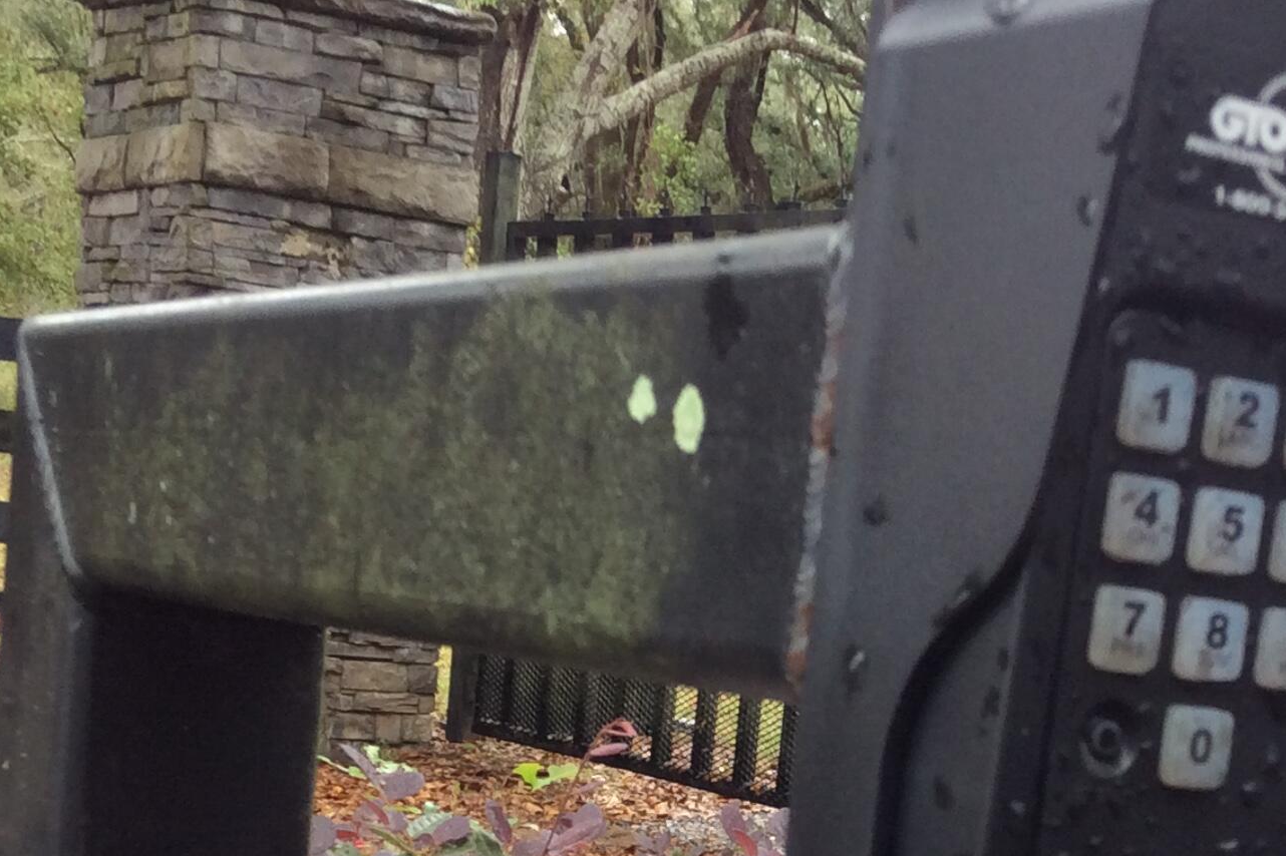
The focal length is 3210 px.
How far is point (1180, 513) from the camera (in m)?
0.515
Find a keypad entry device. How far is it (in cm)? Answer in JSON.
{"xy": [1215, 554], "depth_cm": 51.7}
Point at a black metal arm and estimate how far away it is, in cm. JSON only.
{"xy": [318, 528], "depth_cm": 55.6}
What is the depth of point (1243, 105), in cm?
51.2
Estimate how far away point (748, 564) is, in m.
0.525
